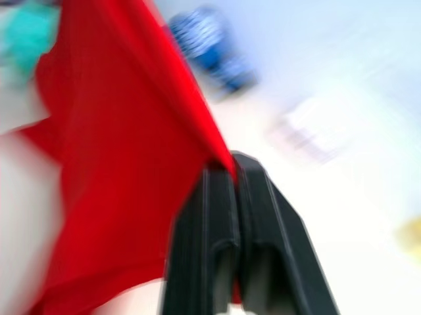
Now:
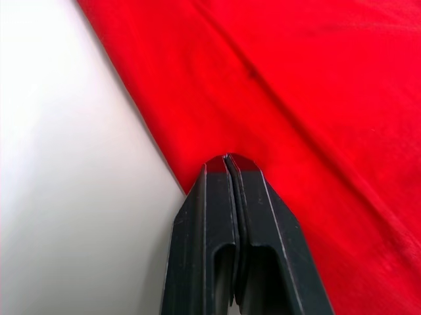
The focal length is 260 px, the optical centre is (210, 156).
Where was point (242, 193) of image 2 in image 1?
on the gripper
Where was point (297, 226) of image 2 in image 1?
on the gripper
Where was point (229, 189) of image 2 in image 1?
on the gripper
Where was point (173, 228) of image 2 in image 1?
on the gripper
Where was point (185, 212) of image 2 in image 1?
on the gripper
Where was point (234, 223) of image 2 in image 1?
on the gripper
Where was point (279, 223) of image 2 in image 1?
on the gripper
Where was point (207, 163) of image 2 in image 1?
on the gripper
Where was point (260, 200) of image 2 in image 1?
on the gripper
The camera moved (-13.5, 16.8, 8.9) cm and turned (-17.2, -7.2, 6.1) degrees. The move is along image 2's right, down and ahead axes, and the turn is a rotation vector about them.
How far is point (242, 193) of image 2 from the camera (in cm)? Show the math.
In image 1: it moves with the camera, so can't triangulate
Depth by eye ≈ 6.7 cm
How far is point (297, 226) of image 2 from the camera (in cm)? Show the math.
In image 1: it moves with the camera, so can't triangulate
Depth by eye ≈ 6.1 cm
